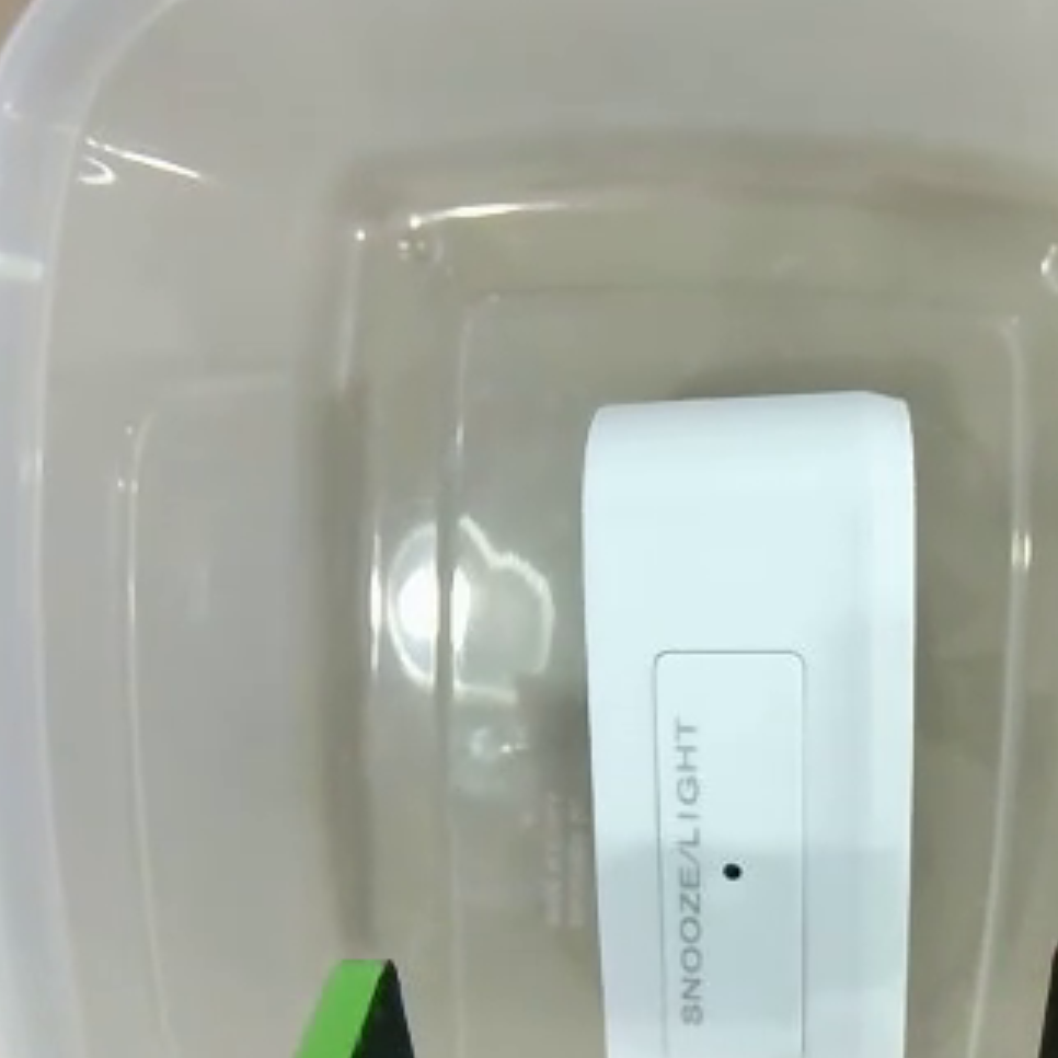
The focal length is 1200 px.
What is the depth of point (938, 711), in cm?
24.2
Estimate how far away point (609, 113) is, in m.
0.205
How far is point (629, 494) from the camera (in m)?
0.165
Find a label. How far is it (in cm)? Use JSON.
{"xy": [727, 708], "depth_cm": 16.9}
